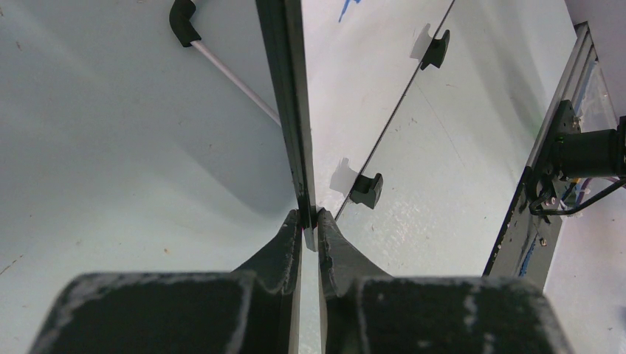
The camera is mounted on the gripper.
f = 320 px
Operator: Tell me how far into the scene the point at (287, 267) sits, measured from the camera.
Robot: Around 8.0 cm
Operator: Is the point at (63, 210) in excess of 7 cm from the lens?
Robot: Yes
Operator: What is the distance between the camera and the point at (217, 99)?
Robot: Around 18.7 cm
